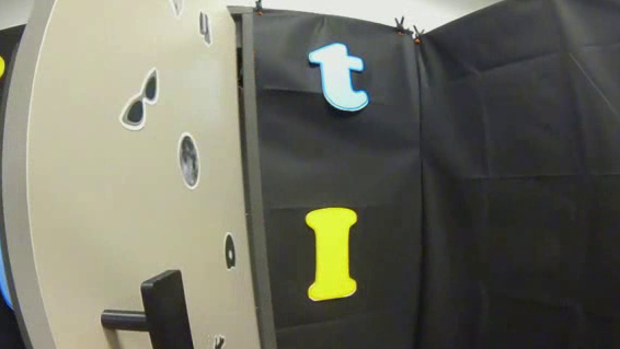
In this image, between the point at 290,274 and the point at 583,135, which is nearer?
the point at 583,135

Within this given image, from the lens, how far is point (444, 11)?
143.3 cm

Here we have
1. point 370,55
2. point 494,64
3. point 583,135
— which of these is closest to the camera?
point 583,135

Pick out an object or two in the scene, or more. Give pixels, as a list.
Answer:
- grey cabinet door (111, 186)
- black bar handle (167, 332)

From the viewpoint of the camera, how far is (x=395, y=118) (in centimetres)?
126.5

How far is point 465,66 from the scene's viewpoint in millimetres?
1090

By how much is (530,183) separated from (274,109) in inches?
32.03

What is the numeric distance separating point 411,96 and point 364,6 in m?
0.494

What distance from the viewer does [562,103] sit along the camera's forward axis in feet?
2.580

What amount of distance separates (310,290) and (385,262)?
282 millimetres

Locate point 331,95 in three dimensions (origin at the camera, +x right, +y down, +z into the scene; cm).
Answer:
(7.2, -31.2, 120.1)

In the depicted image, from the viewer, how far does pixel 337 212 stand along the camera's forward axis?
1.144 m

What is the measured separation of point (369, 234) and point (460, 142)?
0.468 metres

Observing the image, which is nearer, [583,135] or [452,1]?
[583,135]

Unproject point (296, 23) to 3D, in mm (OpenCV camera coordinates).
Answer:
(-48, -649, 1227)

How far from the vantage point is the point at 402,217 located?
1.209 meters

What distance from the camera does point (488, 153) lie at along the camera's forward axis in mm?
1015

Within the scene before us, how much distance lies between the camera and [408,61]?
52.36 inches
